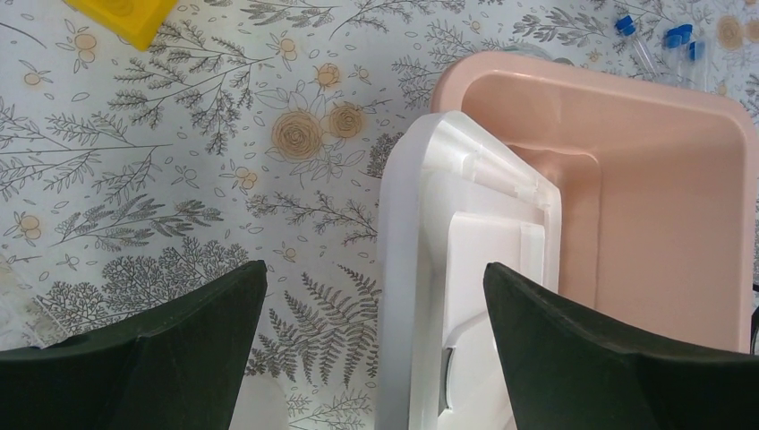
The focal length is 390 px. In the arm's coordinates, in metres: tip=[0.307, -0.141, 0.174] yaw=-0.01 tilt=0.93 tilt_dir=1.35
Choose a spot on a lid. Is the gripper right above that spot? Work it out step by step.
Lid: at (483, 226)
Where the gripper would land: (375, 267)
Gap right in the image ≈ 0.070 m
Gap up in the image ≈ 0.017 m
Image right, in the arm's axes = (cos(yaw), sin(yaw)) = (cos(-0.01), sin(-0.01)) = (1.000, -0.010)
Image up, in the arm's axes = (-sin(yaw), cos(yaw)) = (0.010, 1.000)
Move = gap right × image right + gap up × image up = 0.070 × (1.000, -0.010) + 0.017 × (0.010, 1.000) = (0.070, 0.016) m
Goal = tip + move = (0.307, -0.141) + (0.070, 0.016) = (0.377, -0.125) m
Length of the move = √(0.070² + 0.016²) = 0.072 m
Lined up (within 0.02 m)? 0.072 ≥ 0.02, so no
